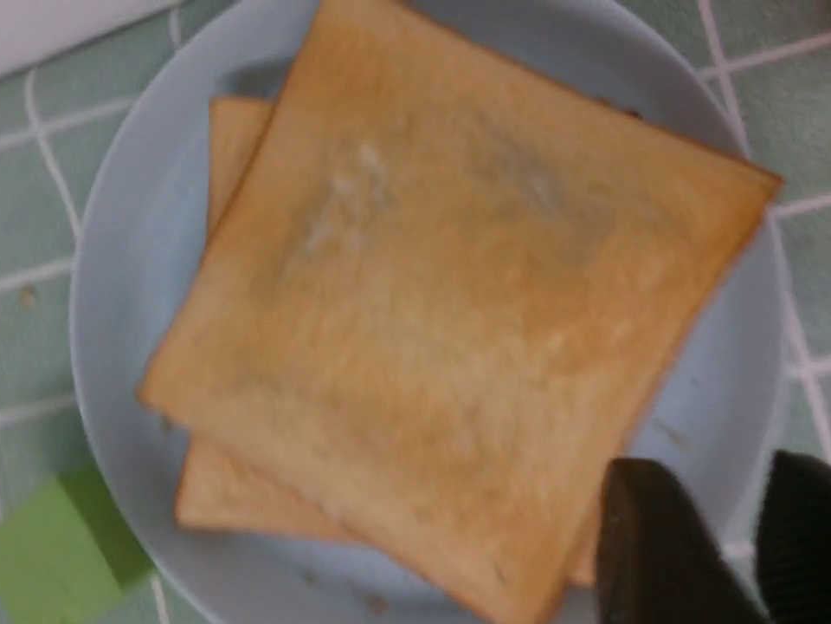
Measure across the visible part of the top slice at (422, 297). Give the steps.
Actual span ≈ 11.5 cm
Edge pixels: (230, 206), (644, 403)
Apparent span = √((644 - 230)² + (403 - 206)²) = 458 px
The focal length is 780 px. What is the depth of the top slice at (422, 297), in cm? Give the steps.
Depth = focal length · actual span / apparent span = 780 · 11.5 / 458 = 19.6 cm
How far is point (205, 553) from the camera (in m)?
0.24
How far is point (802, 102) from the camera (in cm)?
22.0
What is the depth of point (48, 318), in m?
0.26
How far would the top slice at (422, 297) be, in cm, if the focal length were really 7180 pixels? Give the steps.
Depth = focal length · actual span / apparent span = 7180 · 11.5 / 458 = 180.3 cm
